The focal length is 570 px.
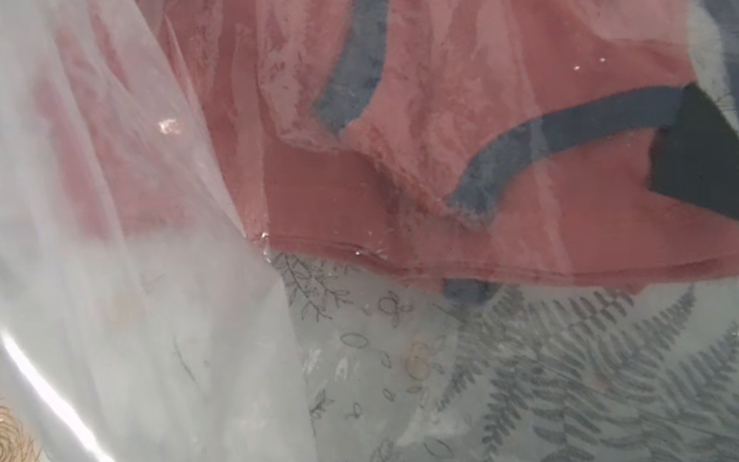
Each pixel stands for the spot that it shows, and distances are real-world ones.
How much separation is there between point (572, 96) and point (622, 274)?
0.068m

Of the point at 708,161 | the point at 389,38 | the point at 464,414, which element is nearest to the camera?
the point at 464,414

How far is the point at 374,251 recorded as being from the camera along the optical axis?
23.1cm

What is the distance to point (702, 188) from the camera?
10.49 inches

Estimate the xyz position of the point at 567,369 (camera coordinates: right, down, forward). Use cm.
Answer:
(6.8, 4.8, 24.0)

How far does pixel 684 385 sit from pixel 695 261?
0.044m

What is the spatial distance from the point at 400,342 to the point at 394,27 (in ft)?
0.397

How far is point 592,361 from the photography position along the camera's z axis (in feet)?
0.797

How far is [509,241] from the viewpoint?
242mm

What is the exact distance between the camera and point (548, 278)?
24.4cm

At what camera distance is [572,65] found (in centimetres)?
26.3

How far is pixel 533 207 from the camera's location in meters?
0.246

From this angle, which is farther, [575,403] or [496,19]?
[496,19]

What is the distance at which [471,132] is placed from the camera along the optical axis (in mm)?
244

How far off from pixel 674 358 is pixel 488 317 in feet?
0.220

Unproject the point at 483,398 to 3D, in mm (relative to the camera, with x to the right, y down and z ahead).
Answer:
(38, 57, 229)

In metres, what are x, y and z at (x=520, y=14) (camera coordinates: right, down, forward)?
(0.058, -0.084, 0.265)

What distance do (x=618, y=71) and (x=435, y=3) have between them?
0.251 ft

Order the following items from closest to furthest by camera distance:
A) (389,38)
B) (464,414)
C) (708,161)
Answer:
(464,414) → (389,38) → (708,161)

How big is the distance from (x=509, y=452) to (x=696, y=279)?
0.099 meters

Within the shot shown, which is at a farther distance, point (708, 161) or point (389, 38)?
point (708, 161)

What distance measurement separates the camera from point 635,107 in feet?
0.871
